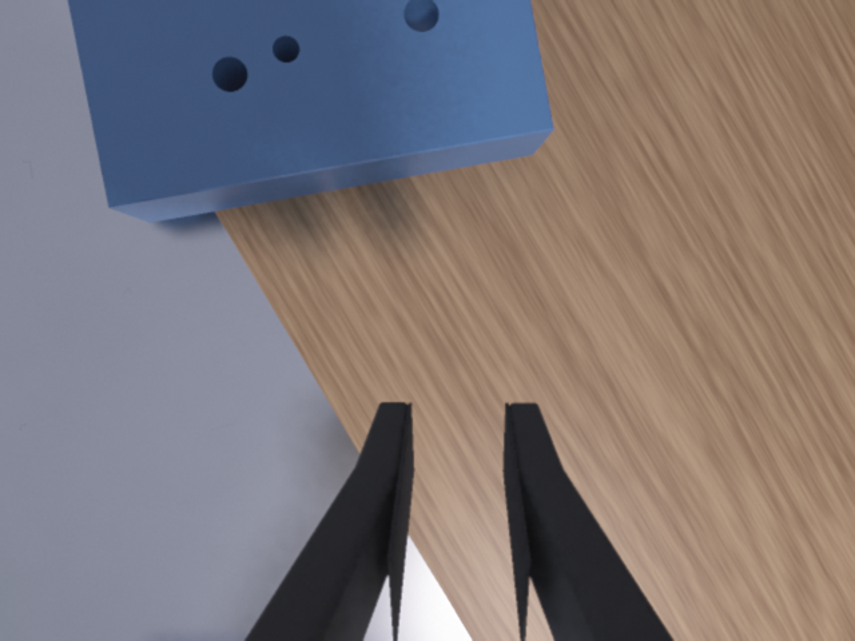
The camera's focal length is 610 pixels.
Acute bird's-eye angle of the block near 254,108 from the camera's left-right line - 11°
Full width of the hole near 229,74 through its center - 1.0 centimeters
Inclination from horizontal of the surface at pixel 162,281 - 0°
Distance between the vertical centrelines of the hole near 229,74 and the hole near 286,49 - 1.7 centimeters
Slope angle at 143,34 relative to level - 0°
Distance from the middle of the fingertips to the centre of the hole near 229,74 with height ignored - 11.2 centimeters
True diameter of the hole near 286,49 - 0.8 centimeters
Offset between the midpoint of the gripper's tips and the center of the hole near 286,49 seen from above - 11.1 centimeters
